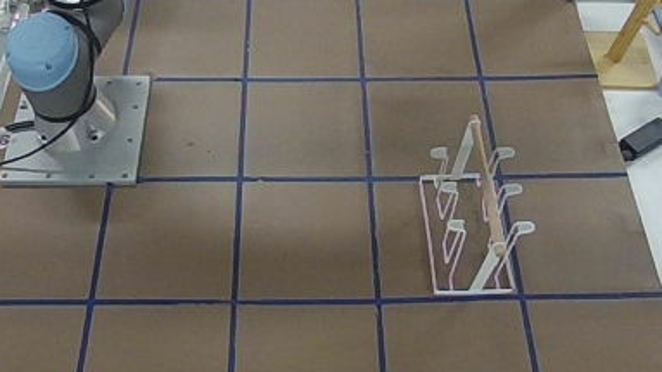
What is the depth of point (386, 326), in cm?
104.1
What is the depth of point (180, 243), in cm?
111.7
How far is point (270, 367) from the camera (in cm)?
100.8
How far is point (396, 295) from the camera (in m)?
1.066
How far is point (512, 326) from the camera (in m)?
1.036
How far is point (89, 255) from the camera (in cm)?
110.9
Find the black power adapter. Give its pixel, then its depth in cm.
(638, 142), 128.4 cm
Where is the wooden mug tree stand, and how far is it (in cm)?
(626, 59), 139.9 cm
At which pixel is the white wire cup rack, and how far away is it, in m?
(471, 237), 1.109 m
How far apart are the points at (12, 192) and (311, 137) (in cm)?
56.4
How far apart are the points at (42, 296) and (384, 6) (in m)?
0.921
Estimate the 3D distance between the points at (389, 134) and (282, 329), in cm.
44.1
